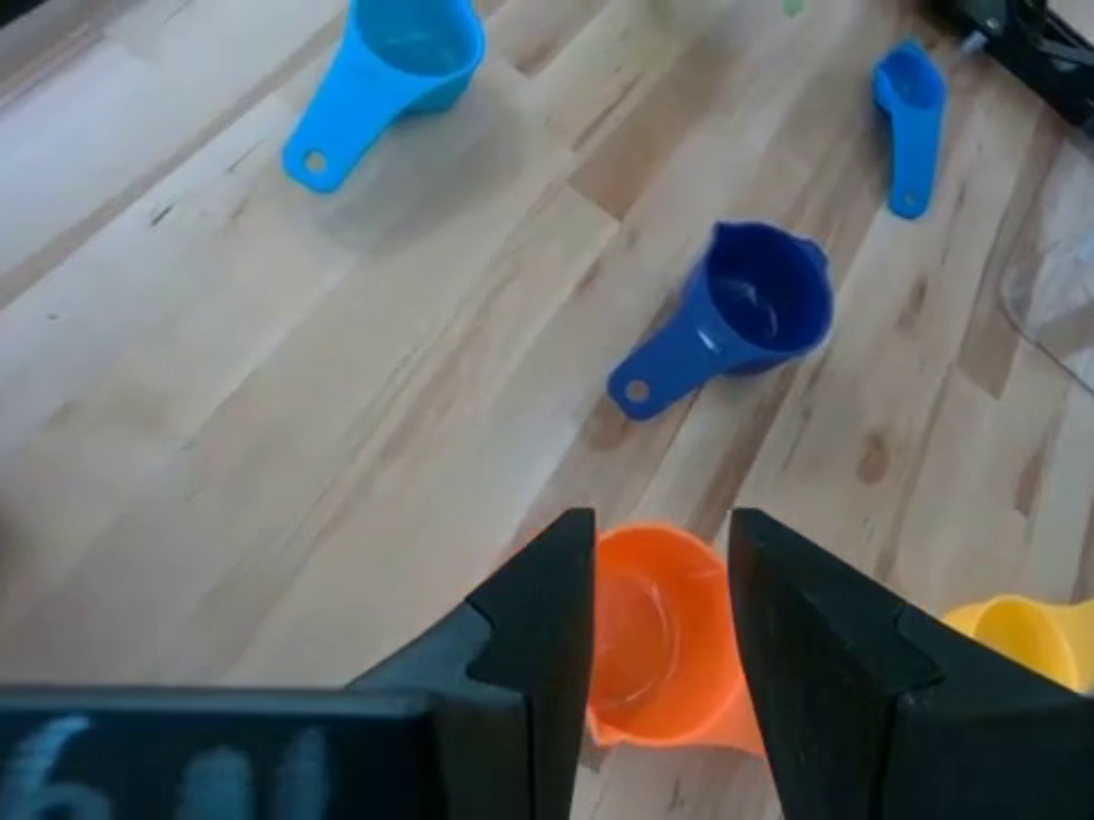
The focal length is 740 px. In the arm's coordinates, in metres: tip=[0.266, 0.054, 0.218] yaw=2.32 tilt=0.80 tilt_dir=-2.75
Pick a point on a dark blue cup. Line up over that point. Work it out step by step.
Dark blue cup: at (739, 276)
Going straight down, the gripper lands at: (445, 659)
Error right in the picture ≈ 0.145 m
Error up in the picture ≈ 0.205 m
Picture right, in the arm's axes = (cos(yaw), sin(yaw)) = (cos(2.32), sin(2.32)) = (-0.681, 0.732)
Picture up, in the arm's axes = (-sin(yaw), cos(yaw)) = (-0.732, -0.681)
Move = error right × picture right + error up × picture up = 0.145 × (-0.681, 0.732) + 0.205 × (-0.732, -0.681) = (-0.249, -0.033) m
Target = tip + move = (0.266, 0.054) + (-0.249, -0.033) = (0.017, 0.021) m
Distance to move = √((-0.249)² + (-0.033)²) = 0.251 m
Lined up to begin with (within 0.02 m)? 0.251 ≥ 0.02, so no
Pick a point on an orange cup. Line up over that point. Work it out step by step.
Orange cup: at (668, 682)
Going straight down, the gripper lands at: (445, 659)
Error right in the picture ≈ 0.100 m
Error up in the picture ≈ -0.008 m
Picture right, in the arm's axes = (cos(yaw), sin(yaw)) = (cos(2.32), sin(2.32)) = (-0.681, 0.732)
Picture up, in the arm's axes = (-sin(yaw), cos(yaw)) = (-0.732, -0.681)
Move = error right × picture right + error up × picture up = 0.100 × (-0.681, 0.732) + (-0.008) × (-0.732, -0.681) = (-0.062, 0.079) m
Target = tip + move = (0.266, 0.054) + (-0.062, 0.079) = (0.204, 0.133) m
Distance to move = √((-0.062)² + 0.079²) = 0.100 m
Lined up to begin with (within 0.02 m)? 0.100 ≥ 0.02, so no
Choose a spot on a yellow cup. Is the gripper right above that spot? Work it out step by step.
Yellow cup: at (1063, 641)
Going straight down, the gripper lands at: (445, 659)
Error right in the picture ≈ 0.314 m
Error up in the picture ≈ 0.011 m
Picture right, in the arm's axes = (cos(yaw), sin(yaw)) = (cos(2.32), sin(2.32)) = (-0.681, 0.732)
Picture up, in the arm's axes = (-sin(yaw), cos(yaw)) = (-0.732, -0.681)
Move = error right × picture right + error up × picture up = 0.314 × (-0.681, 0.732) + 0.011 × (-0.732, -0.681) = (-0.222, 0.222) m
Target = tip + move = (0.266, 0.054) + (-0.222, 0.222) = (0.044, 0.276) m
Distance to move = √((-0.222)² + 0.222²) = 0.314 m
Lined up (within 0.02 m)? 0.314 ≥ 0.02, so no
